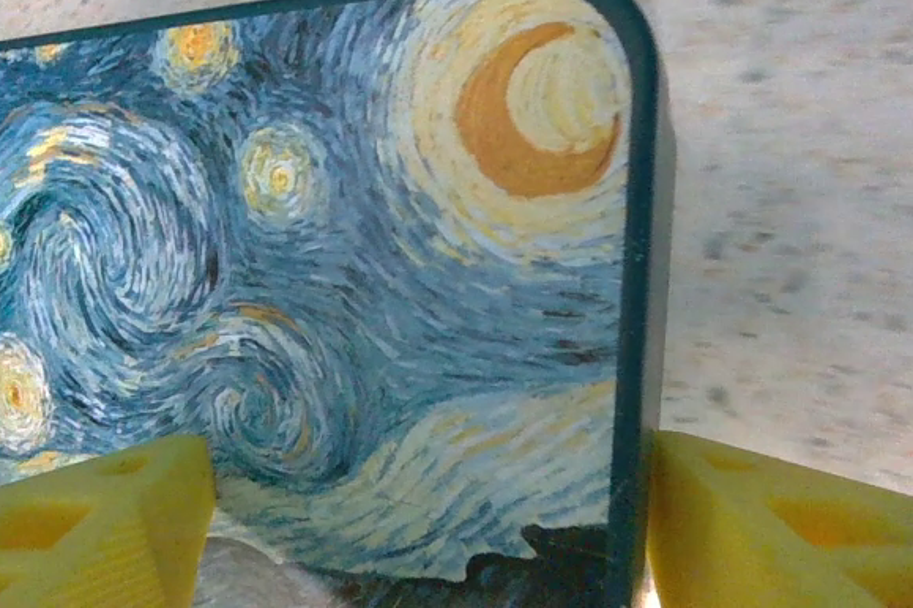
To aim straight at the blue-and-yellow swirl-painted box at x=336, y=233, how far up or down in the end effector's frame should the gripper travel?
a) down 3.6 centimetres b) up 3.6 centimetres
b)
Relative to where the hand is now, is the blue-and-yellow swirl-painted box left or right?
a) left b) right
a)
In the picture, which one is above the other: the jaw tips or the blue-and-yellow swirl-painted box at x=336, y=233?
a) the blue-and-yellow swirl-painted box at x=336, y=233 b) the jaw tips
a)
